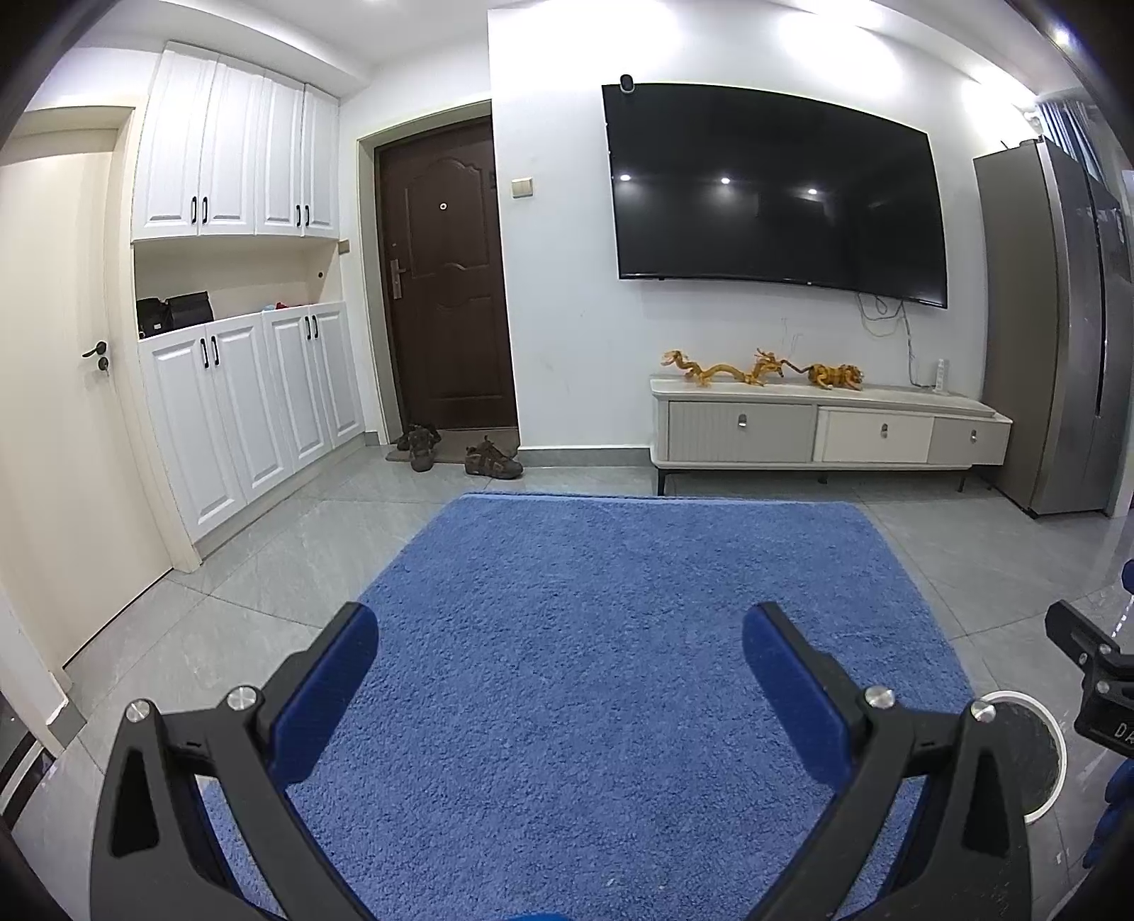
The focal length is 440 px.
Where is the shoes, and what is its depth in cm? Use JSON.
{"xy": [490, 459], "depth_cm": 192.3}
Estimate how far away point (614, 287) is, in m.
1.64
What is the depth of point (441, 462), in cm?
219.9
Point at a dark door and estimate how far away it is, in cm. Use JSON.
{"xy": [451, 284], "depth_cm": 235.2}
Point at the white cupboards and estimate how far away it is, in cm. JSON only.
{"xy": [249, 404], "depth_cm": 160.7}
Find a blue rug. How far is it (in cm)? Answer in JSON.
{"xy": [638, 638], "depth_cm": 35.9}
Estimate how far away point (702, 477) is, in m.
1.73
